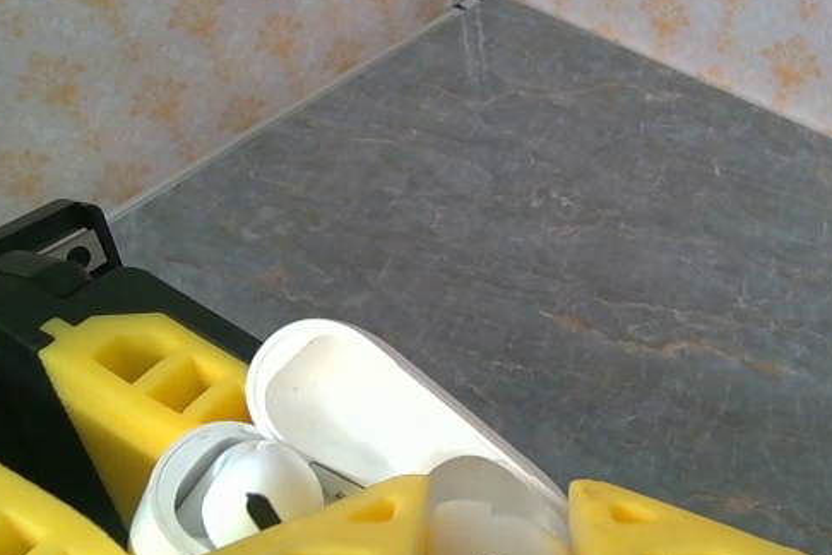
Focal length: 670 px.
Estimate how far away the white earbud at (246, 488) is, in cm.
9.3
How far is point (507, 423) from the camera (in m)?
0.445
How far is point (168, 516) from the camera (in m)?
0.090
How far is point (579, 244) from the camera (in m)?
0.542
